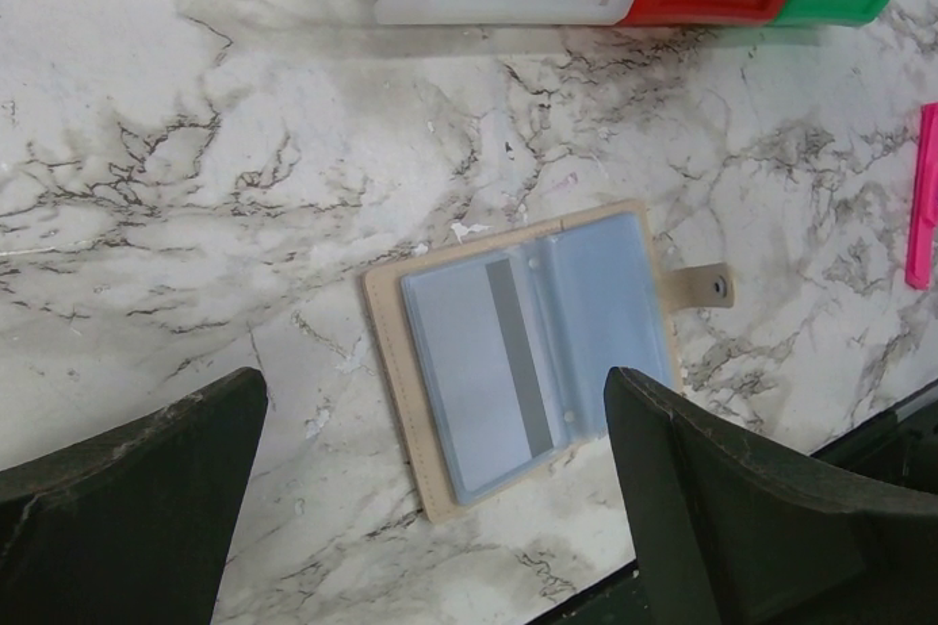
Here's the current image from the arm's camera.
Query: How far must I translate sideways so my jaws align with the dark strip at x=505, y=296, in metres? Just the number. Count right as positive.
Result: +0.024
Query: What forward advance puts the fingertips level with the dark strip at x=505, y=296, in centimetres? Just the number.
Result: 7.9
